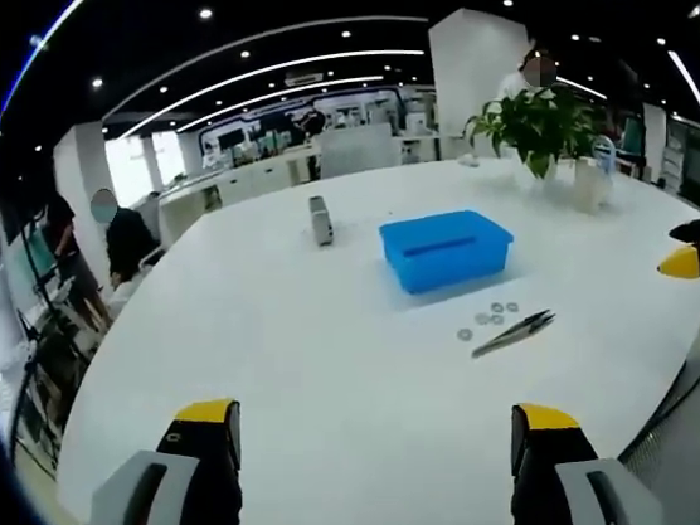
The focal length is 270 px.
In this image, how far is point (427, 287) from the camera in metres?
0.331

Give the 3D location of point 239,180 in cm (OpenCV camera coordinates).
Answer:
(-109.6, -80.5, 237.9)

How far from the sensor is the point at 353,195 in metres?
0.777

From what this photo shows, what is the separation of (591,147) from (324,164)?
1.389 meters

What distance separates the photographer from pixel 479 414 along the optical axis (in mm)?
177

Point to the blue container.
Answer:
(446, 248)

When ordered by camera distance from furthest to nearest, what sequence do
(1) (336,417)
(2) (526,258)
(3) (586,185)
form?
(3) (586,185) → (2) (526,258) → (1) (336,417)

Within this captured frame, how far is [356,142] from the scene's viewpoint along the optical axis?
1.523 metres

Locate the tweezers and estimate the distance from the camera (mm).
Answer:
(514, 331), 243 mm

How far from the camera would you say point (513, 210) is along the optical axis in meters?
0.517

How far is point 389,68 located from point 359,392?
581.0cm

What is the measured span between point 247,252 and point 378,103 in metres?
5.337

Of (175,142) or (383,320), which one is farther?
(175,142)

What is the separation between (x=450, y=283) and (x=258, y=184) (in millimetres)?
2462

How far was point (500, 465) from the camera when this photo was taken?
0.433 ft

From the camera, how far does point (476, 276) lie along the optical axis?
0.338 metres

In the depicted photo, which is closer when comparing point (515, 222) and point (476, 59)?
point (515, 222)

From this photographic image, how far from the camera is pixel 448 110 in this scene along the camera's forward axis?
2.754m

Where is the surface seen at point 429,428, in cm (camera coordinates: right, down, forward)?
(6.2, 13.6, 17.9)
